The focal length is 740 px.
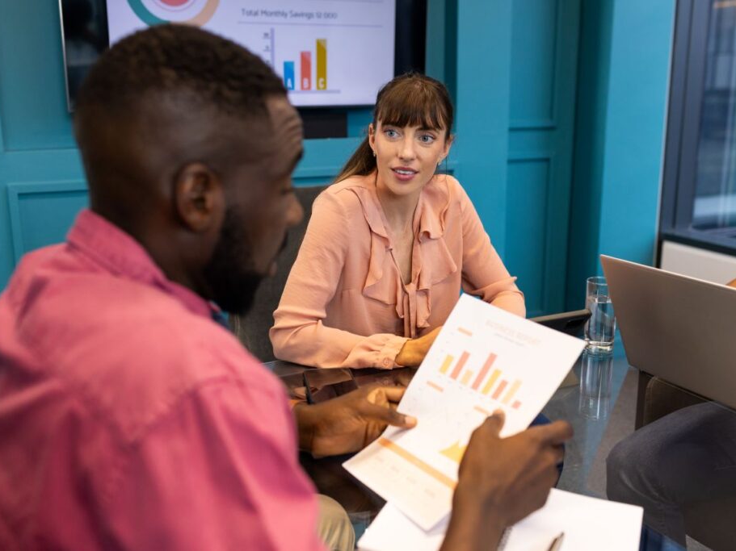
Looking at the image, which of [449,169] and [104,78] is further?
[449,169]

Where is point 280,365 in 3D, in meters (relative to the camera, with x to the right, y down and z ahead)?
(-0.18, 0.18, 1.51)

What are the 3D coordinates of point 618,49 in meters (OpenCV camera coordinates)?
(1.09, -0.98, 3.21)

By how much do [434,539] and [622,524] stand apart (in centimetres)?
25

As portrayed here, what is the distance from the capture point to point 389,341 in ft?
4.88

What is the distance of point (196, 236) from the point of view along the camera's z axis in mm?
680

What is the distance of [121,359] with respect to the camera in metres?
0.53

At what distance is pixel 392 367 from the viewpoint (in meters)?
1.44

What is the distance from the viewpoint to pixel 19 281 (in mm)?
665

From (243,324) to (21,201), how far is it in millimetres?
1239

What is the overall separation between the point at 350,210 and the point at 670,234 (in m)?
2.29

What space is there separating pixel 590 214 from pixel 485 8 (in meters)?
1.07

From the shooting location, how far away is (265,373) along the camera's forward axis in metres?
0.57

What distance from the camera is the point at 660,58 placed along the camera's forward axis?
3.28 meters

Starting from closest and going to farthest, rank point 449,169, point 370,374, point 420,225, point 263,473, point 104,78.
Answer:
1. point 263,473
2. point 104,78
3. point 370,374
4. point 420,225
5. point 449,169

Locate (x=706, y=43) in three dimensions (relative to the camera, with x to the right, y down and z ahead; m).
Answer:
(1.53, -1.05, 3.36)

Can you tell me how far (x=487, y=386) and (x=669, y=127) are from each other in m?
2.80

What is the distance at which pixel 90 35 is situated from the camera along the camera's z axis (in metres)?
2.58

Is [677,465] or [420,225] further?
[420,225]

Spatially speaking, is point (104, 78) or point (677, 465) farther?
point (677, 465)

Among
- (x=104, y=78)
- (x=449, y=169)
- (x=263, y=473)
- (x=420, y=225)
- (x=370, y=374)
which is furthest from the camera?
(x=449, y=169)

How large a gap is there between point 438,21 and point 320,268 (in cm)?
187

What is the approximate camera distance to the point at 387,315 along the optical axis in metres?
1.74
